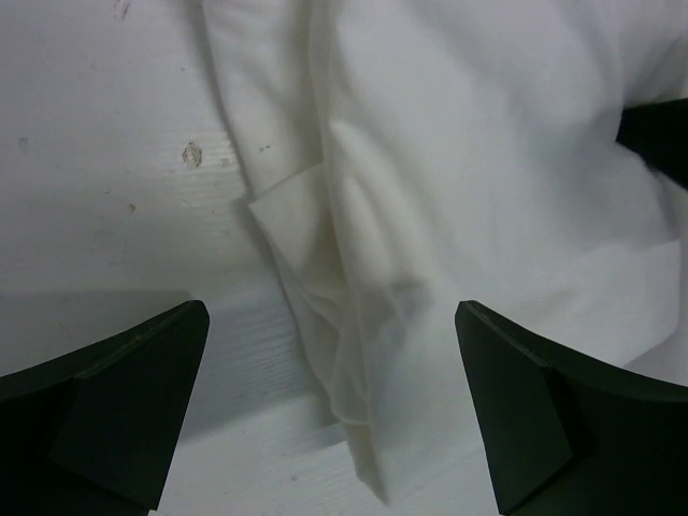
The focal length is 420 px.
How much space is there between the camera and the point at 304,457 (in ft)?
0.632

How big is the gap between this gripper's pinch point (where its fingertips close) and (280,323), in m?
0.031

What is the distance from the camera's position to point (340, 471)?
20.4 centimetres

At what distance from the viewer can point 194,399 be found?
162mm

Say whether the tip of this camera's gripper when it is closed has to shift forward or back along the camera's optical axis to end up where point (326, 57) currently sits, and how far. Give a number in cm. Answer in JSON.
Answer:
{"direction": "back", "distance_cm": 2.3}

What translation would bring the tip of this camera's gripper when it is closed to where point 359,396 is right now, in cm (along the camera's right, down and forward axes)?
(1.1, 3.2, 0.5)

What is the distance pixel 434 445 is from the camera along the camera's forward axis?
0.166 metres

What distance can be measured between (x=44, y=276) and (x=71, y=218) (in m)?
0.020

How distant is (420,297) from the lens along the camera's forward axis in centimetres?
15.5

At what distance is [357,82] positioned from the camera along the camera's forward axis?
127 millimetres

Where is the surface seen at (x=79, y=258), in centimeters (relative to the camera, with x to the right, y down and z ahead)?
(-8.6, -0.2, 13.4)

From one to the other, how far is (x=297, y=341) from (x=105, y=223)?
84mm

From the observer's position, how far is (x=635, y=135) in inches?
8.36

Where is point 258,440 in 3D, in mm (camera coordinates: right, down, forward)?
(-38, 76, 179)

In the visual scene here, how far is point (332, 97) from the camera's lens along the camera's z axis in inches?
5.12

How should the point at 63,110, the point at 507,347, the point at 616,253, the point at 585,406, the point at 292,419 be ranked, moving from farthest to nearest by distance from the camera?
the point at 616,253
the point at 292,419
the point at 63,110
the point at 507,347
the point at 585,406

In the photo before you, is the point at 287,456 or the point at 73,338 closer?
the point at 73,338

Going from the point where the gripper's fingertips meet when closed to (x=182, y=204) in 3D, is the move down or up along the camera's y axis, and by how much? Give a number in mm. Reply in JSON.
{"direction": "up", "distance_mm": 37}

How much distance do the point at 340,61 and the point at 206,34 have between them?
4.7cm

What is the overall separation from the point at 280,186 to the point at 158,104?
4.7 cm

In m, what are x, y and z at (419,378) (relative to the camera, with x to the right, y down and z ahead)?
(0.028, 0.044, 0.160)

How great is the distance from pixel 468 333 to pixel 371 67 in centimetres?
9.0

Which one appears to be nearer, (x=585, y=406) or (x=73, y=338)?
(x=585, y=406)

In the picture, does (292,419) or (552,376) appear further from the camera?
(292,419)

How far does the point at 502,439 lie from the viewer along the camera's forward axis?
10.8 centimetres

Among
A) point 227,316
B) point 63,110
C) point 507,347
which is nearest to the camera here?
point 507,347

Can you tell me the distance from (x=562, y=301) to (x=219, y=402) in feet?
0.528
